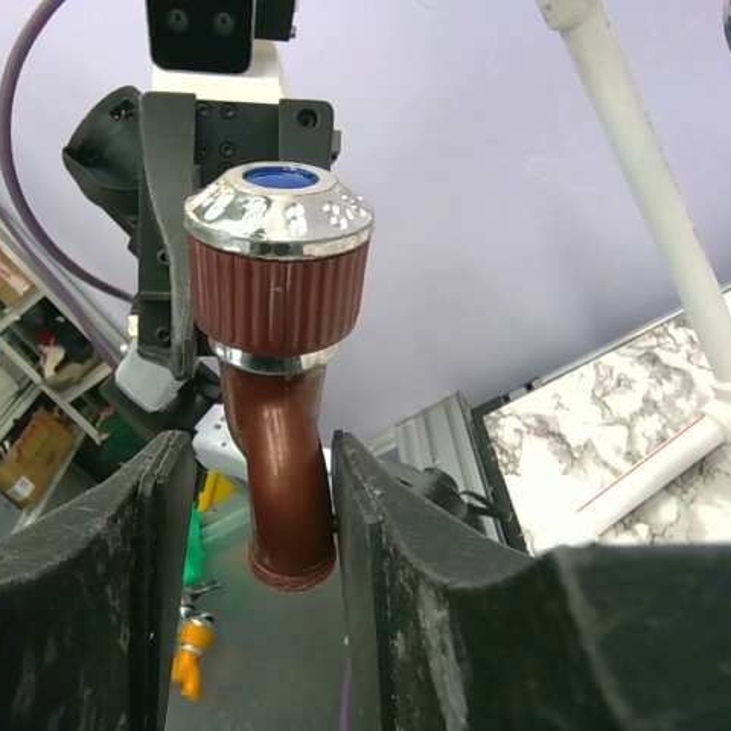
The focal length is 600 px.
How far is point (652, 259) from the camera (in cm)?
64.0
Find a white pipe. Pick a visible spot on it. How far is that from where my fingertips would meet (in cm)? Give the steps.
Where the fingertips would meet: pixel (259, 448), depth ≈ 14.9 cm
White pipe: pixel (699, 437), depth ≈ 46.5 cm
Forward = object depth - fingertip depth = 46.5 - 14.9 = 31.6 cm
Right of the fingertips ≈ 33.4 cm
Down from the fingertips ≈ 3.4 cm
Distance = √(forward² + right² + down²) = √(31.6² + 33.4² + 3.4²) = 46.1 cm
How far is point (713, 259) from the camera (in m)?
0.633
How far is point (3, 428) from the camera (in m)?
2.406
